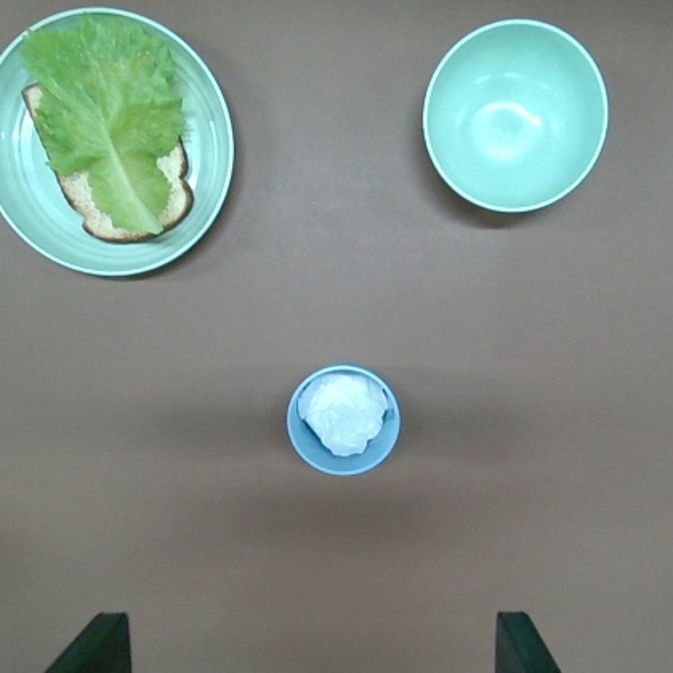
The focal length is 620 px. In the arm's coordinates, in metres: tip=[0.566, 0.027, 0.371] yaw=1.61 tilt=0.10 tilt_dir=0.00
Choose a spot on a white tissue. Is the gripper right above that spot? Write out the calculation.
White tissue: pixel (343, 407)
Spot straight below the gripper: (342, 391)
Error right in the picture ≈ 0.001 m
Error up in the picture ≈ -0.012 m
Picture right, in the arm's axes = (cos(yaw), sin(yaw)) = (cos(1.61), sin(1.61)) = (-0.039, 0.999)
Picture up, in the arm's axes = (-sin(yaw), cos(yaw)) = (-0.999, -0.039)
Move = error right × picture right + error up × picture up = 0.001 × (-0.039, 0.999) + (-0.012) × (-0.999, -0.039) = (0.012, 0.001) m
Target = tip + move = (0.566, 0.027) + (0.012, 0.001) = (0.578, 0.028) m
Length of the move = √(0.012² + 0.001²) = 0.012 m
Lined up (within 0.02 m)? 0.012 < 0.02, so yes
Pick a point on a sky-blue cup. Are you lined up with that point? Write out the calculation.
Sky-blue cup: pixel (305, 439)
Spot straight below the gripper: (342, 391)
Error right in the picture ≈ -0.032 m
Error up in the picture ≈ -0.038 m
Picture right, in the arm's axes = (cos(yaw), sin(yaw)) = (cos(1.61), sin(1.61)) = (-0.039, 0.999)
Picture up, in the arm's axes = (-sin(yaw), cos(yaw)) = (-0.999, -0.039)
Move = error right × picture right + error up × picture up = -0.032 × (-0.039, 0.999) + (-0.038) × (-0.999, -0.039) = (0.039, -0.030) m
Target = tip + move = (0.566, 0.027) + (0.039, -0.030) = (0.605, -0.003) m
Length of the move = √(0.039² + (-0.030)²) = 0.049 m
Lined up (within 0.02 m)? 0.049 ≥ 0.02, so no
